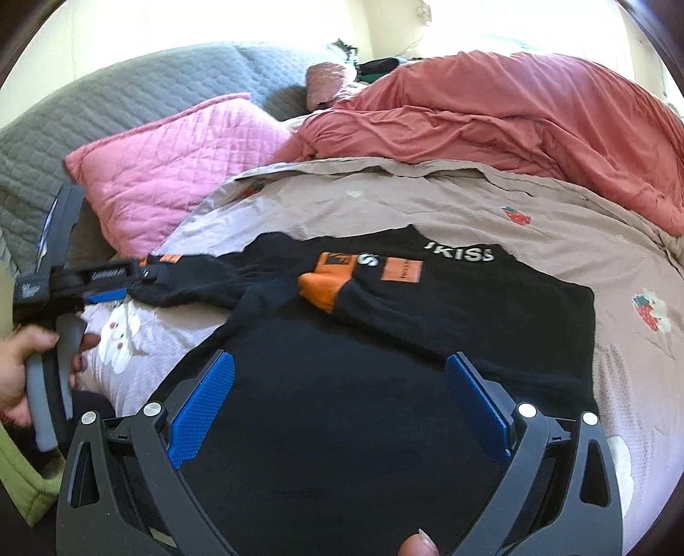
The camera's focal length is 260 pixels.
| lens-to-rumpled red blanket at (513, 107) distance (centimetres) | 41 |
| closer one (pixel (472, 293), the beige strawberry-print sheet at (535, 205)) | pixel (472, 293) |
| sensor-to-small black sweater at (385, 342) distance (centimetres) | 23 |
